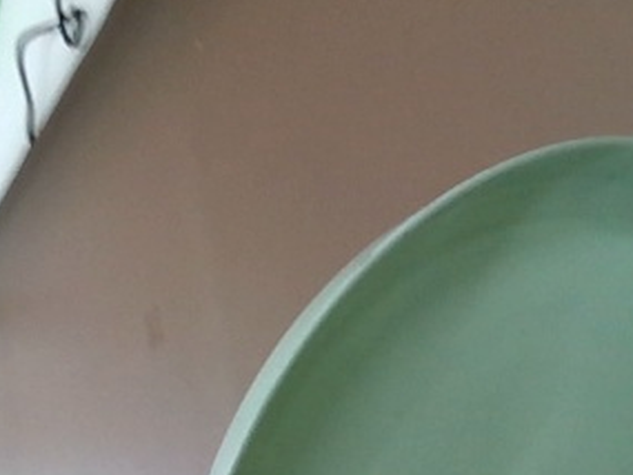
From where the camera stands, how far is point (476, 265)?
158mm

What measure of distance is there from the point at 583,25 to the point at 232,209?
25.2 cm

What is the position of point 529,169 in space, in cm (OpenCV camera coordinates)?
(3.6, -1.1, 15.3)

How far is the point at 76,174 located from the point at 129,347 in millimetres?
187

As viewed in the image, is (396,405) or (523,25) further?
(523,25)

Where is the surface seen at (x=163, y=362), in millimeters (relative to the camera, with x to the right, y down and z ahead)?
(-107, 87, 587)

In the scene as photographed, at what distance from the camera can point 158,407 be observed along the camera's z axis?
590mm

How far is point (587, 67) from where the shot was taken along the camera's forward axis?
324 mm

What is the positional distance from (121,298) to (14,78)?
1.244ft

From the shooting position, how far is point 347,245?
1.410 feet

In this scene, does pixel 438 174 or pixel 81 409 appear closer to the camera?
pixel 438 174

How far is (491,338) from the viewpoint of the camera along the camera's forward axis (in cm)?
16.5

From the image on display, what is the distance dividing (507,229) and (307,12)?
337 mm

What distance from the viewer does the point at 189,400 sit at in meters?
0.550

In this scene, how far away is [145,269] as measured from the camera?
620 mm

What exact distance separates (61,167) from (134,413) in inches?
10.49

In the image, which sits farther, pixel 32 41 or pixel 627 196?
pixel 32 41

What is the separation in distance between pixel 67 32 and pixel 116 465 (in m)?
0.391

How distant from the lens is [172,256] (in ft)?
1.915

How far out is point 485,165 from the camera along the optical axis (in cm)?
35.9

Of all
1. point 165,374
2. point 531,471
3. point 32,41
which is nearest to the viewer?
point 531,471

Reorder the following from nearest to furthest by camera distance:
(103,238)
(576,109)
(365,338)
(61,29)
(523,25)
(365,338), (576,109), (523,25), (103,238), (61,29)

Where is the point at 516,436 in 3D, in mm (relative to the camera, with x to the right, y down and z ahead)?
(39, 39, 171)
